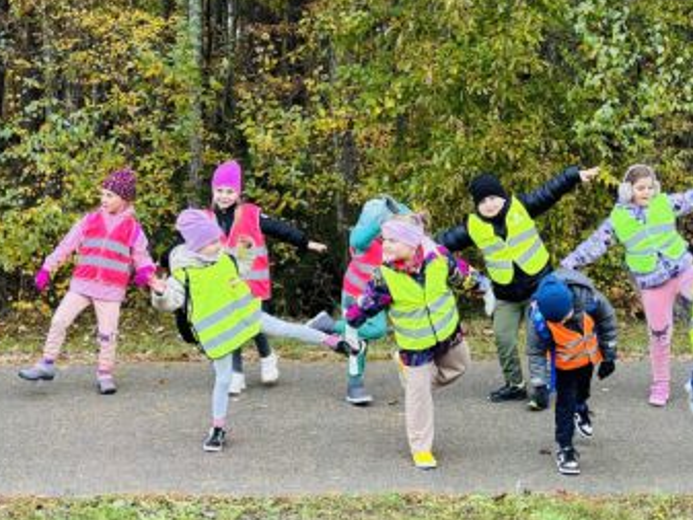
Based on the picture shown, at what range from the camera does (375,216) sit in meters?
9.26

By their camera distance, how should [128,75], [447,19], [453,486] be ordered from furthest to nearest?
[128,75], [447,19], [453,486]

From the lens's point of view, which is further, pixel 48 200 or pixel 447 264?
pixel 48 200

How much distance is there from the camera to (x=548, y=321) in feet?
24.4

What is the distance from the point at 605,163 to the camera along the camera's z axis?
499 inches

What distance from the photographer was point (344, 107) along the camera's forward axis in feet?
44.6

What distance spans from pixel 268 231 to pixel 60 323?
5.83 ft

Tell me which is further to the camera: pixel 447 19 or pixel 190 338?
pixel 447 19

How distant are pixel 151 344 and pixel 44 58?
15.6 ft

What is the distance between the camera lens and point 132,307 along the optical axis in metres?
16.0

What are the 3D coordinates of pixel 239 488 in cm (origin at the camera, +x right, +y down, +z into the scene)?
(-64, 140, 759)

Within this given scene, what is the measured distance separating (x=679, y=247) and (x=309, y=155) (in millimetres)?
7005

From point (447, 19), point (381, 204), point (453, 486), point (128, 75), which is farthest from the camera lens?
point (128, 75)

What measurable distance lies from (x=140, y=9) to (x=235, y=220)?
23.8 ft

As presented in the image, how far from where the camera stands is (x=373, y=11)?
1271 cm

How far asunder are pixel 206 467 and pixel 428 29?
237 inches

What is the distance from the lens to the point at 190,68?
1421 cm

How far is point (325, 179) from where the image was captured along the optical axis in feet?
49.4

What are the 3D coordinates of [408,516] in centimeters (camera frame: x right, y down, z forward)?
(36, 147, 696)

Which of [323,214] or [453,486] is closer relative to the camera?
[453,486]

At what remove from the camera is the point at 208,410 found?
9.42 meters

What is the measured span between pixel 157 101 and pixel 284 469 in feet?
25.6

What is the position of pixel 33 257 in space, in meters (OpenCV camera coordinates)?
(-3.49, -0.03, 14.12)
